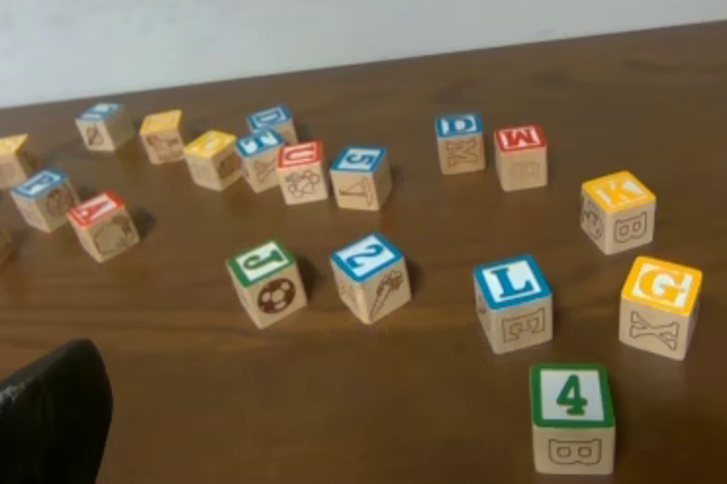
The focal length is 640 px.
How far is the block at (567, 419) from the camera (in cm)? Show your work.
True span ≈ 3.0 cm
Endpoints: (532, 419), (614, 419)
Apparent span = 614 - 532 = 82 px
Distance from the camera = focal length * true span / apparent span = 640 * 3.0 / 82 = 23.4 cm
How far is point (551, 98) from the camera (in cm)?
51.6
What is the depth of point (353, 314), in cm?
34.0
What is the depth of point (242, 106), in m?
0.580
